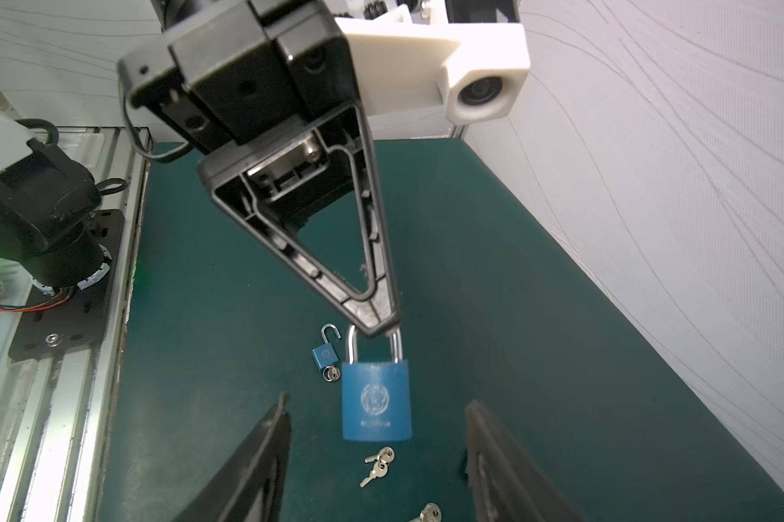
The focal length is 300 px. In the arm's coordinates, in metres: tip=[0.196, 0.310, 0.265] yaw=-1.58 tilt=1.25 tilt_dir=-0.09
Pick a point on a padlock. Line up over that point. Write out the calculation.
Padlock: at (376, 384)
Going straight down, the gripper lands at: (370, 425)
Gap right in the image ≈ 0.001 m
Gap up in the image ≈ 0.011 m
Image right, in the arm's axes = (cos(yaw), sin(yaw)) = (cos(-1.58), sin(-1.58)) = (-0.009, -1.000)
Image up, in the arm's axes = (-sin(yaw), cos(yaw)) = (1.000, -0.009)
Move = gap right × image right + gap up × image up = 0.001 × (-0.009, -1.000) + 0.011 × (1.000, -0.009) = (0.011, -0.001) m
Goal = tip + move = (0.196, 0.310) + (0.011, -0.001) = (0.207, 0.309) m
Distance to move = √(0.011² + (-0.001)²) = 0.011 m
Lined up before the move (within 0.02 m)? 0.011 < 0.02, so yes
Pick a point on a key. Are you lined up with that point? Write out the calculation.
Key: at (379, 471)
Going straight down, the gripper lands at: (370, 425)
Gap right in the image ≈ 0.061 m
Gap up in the image ≈ 0.028 m, ignoring height (the point only appears below the landing spot because of the viewpoint)
Image right, in the arm's axes = (cos(yaw), sin(yaw)) = (cos(-1.58), sin(-1.58)) = (-0.009, -1.000)
Image up, in the arm's axes = (-sin(yaw), cos(yaw)) = (1.000, -0.009)
Move = gap right × image right + gap up × image up = 0.061 × (-0.009, -1.000) + 0.028 × (1.000, -0.009) = (0.027, -0.061) m
Goal = tip + move = (0.196, 0.310) + (0.027, -0.061) = (0.223, 0.249) m
Distance to move = √(0.027² + (-0.061)²) = 0.067 m
Lined up (within 0.02 m)? 0.067 ≥ 0.02, so no
